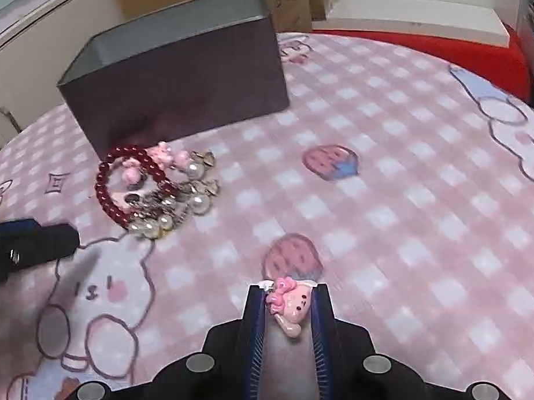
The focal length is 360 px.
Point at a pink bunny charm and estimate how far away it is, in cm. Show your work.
Position in the image: (288, 300)
Opposite edges: (281, 328), (294, 280)
Apparent span = √((294 − 281)² + (328 − 280)²) = 50 px
Real span ≈ 1.9 cm
Depth = focal length × real span ÷ apparent span = 360 × 1.9 ÷ 50 = 13.7 cm
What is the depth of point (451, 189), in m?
0.170
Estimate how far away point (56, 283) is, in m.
0.169
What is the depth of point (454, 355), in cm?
11.9
